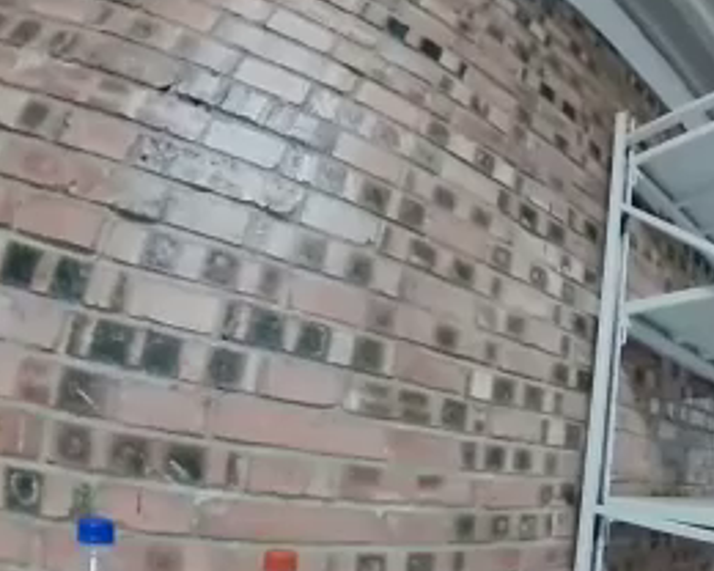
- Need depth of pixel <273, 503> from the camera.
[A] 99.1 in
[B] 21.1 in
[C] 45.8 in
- [B] 21.1 in
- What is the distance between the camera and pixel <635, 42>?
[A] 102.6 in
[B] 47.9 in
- [B] 47.9 in
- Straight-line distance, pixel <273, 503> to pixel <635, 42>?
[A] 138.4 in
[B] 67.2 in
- [B] 67.2 in
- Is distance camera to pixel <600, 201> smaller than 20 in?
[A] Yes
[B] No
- [B] No
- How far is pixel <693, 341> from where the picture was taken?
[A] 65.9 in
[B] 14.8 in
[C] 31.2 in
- [C] 31.2 in
